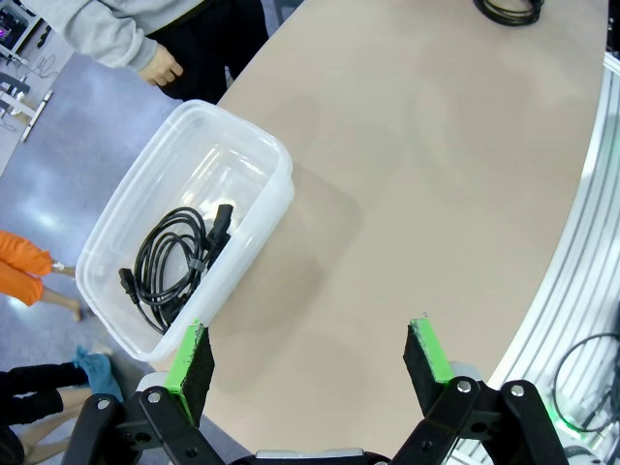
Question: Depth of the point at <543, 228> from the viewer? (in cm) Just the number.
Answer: 41.8

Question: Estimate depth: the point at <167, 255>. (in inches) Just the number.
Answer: 20.1

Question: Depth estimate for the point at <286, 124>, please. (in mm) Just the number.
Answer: 544

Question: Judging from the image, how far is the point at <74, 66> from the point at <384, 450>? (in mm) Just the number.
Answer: 3315

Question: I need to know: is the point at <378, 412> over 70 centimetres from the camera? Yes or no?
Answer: No

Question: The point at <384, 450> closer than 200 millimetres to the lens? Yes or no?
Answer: No

